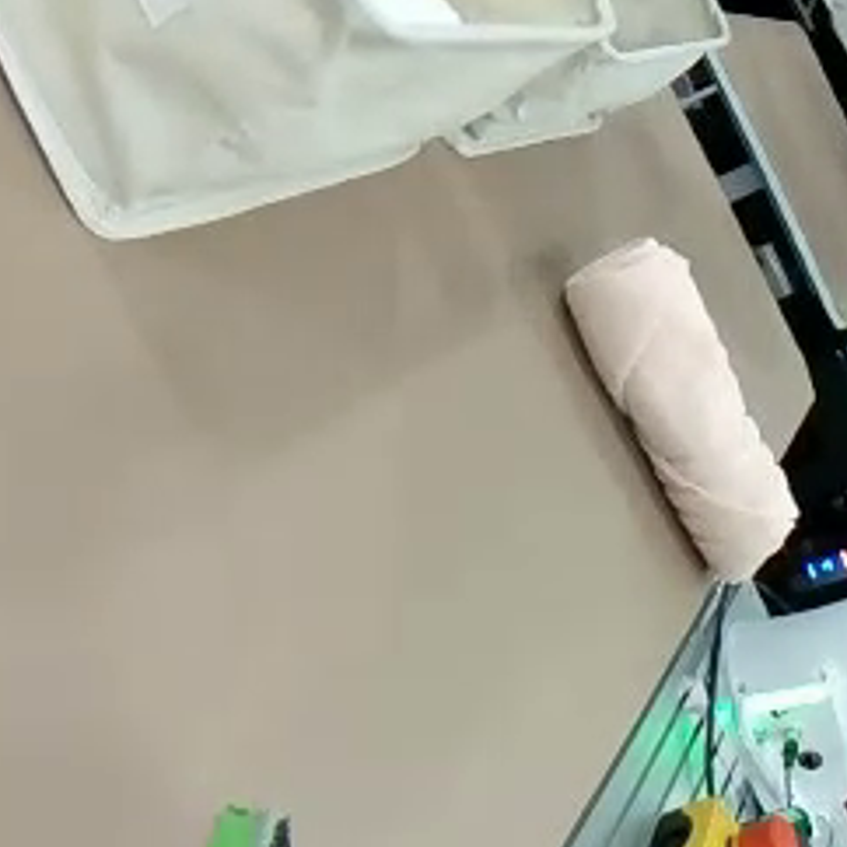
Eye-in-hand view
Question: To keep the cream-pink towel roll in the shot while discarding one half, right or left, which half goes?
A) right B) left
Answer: B) left

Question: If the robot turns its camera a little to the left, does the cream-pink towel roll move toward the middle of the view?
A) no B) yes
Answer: A) no

